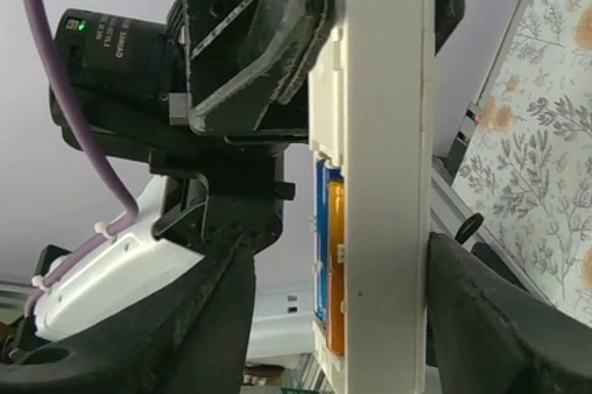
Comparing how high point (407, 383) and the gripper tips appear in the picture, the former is lower.
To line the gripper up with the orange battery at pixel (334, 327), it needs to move 1 millimetre left.
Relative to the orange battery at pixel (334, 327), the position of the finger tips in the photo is higher.
